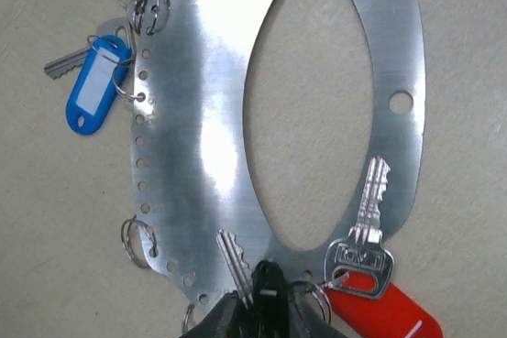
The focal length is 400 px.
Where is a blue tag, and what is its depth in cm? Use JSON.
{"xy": [90, 103], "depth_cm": 18.8}
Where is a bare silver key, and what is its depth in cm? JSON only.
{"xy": [357, 254], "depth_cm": 15.1}
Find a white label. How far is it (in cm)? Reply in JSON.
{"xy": [100, 73], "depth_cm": 18.5}
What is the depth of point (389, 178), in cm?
15.0
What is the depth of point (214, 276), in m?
0.169
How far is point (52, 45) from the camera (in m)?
0.199
